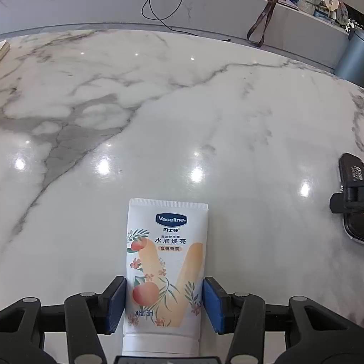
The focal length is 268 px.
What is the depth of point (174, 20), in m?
1.205
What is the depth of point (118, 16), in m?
1.176
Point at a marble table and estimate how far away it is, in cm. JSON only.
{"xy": [130, 125], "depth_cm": 23.9}
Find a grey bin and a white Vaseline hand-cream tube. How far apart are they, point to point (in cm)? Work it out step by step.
Grey bin: at (360, 54), depth ~ 103.2 cm
White Vaseline hand-cream tube: at (165, 268), depth ~ 14.3 cm
Offset in the image plane ~ 152.9 cm
Depth offset = 103.2 - 14.3 = 88.9 cm
Total distance = sqrt(offset in the image plane**2 + depth offset**2) = sqrt(152.9**2 + 88.9**2) = 176.9 cm
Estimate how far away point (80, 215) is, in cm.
19.0
